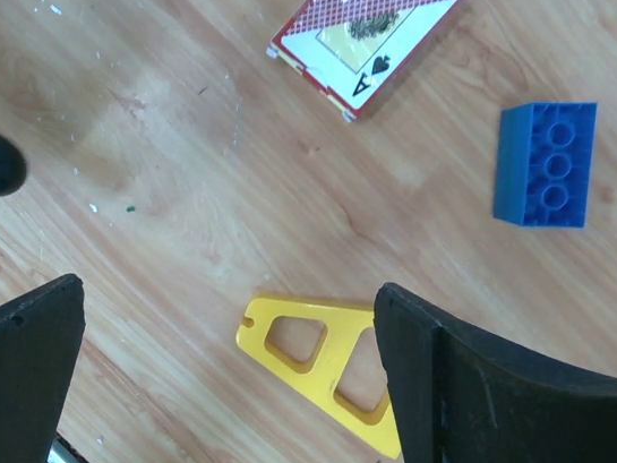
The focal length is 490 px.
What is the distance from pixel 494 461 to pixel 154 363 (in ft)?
0.913

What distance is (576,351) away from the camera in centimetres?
32.7

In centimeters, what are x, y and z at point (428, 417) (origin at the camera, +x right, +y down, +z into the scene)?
(2.5, 3.9, 10.7)

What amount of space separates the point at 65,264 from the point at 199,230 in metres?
0.095

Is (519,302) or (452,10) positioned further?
(519,302)

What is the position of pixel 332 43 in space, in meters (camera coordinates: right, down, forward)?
(0.012, -0.105, 0.274)

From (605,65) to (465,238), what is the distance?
126 millimetres

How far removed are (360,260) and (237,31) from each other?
161 mm

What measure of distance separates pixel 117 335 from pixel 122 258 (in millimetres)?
54

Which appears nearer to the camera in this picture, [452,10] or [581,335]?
[452,10]

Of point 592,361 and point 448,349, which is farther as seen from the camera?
point 592,361

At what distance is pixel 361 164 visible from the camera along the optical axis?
30.5cm

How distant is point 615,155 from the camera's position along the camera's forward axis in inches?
12.22

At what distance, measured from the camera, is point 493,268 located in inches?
12.50

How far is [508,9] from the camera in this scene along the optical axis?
295mm

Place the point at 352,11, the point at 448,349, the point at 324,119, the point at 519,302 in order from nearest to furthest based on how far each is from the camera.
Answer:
the point at 448,349
the point at 352,11
the point at 324,119
the point at 519,302

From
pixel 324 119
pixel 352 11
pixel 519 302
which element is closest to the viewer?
pixel 352 11

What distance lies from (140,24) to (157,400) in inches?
9.69

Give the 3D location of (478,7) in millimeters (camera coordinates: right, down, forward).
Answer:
(97, -130, 294)

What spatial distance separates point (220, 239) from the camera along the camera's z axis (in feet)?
1.012

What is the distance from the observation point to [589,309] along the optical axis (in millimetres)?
324

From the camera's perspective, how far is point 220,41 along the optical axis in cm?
29.1

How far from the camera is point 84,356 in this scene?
1.038 ft
